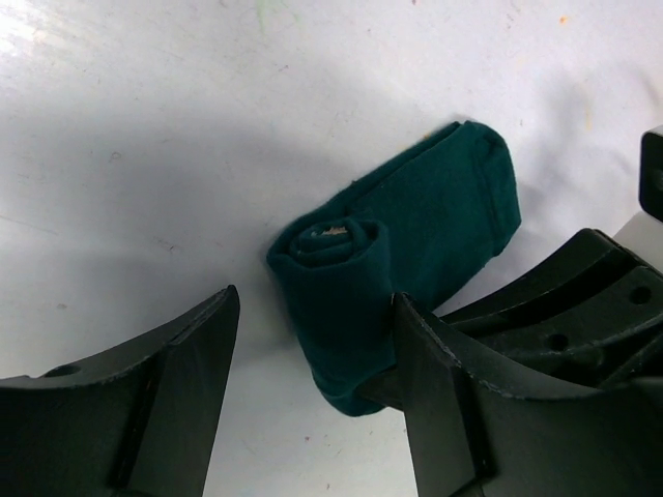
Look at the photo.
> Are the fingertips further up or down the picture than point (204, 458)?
In the picture, the fingertips appear further up.
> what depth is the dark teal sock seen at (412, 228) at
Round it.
0.19m.
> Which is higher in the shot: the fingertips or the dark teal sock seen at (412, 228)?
The dark teal sock seen at (412, 228) is higher in the shot.
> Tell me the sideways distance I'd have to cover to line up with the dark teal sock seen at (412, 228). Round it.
It comes to 0.04m right.
